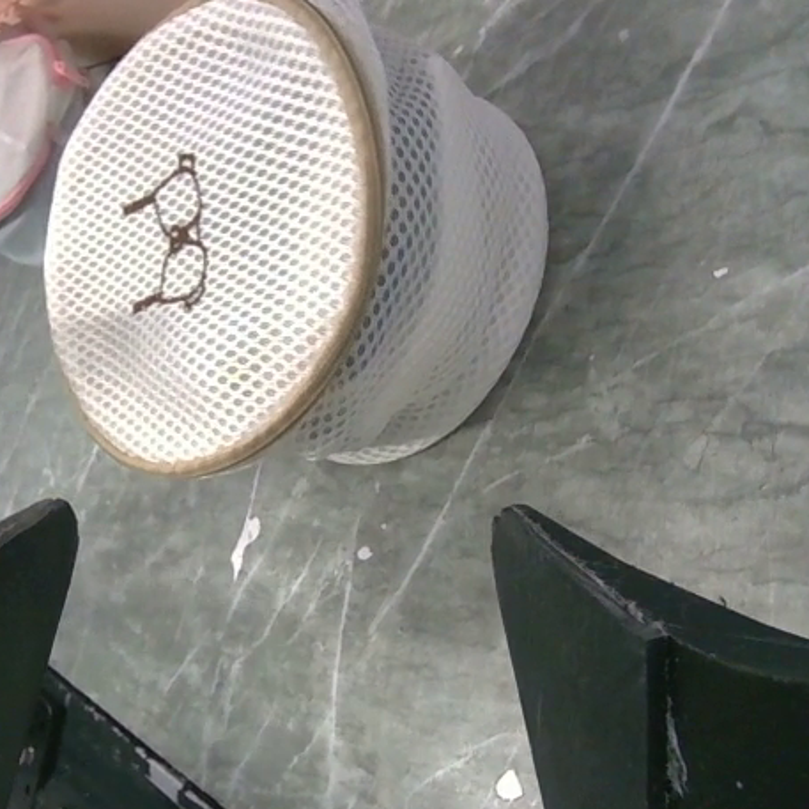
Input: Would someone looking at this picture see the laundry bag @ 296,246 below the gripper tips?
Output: Nope.
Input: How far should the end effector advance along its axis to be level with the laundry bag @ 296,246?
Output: Still 11 centimeters.
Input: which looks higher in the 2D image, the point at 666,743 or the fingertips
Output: The fingertips are higher in the 2D image.
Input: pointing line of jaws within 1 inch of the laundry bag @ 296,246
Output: Yep.
